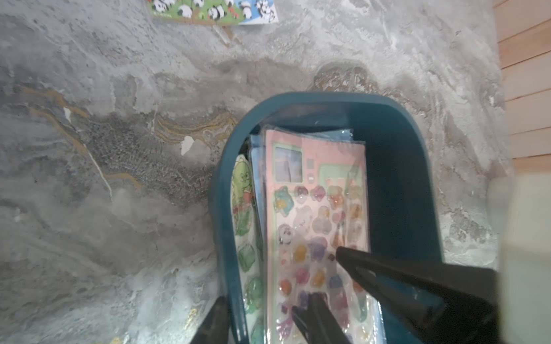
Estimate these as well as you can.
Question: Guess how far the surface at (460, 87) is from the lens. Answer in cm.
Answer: Close to 35.8 cm.

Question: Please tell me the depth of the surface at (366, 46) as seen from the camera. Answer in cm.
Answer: Somewhere near 24.9 cm.

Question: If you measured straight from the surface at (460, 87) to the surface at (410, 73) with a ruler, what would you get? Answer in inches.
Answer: It's about 5.4 in.

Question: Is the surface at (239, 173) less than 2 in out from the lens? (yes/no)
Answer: No

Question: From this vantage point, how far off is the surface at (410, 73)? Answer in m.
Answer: Looks like 0.289 m.

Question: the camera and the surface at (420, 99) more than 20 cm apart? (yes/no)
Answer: Yes

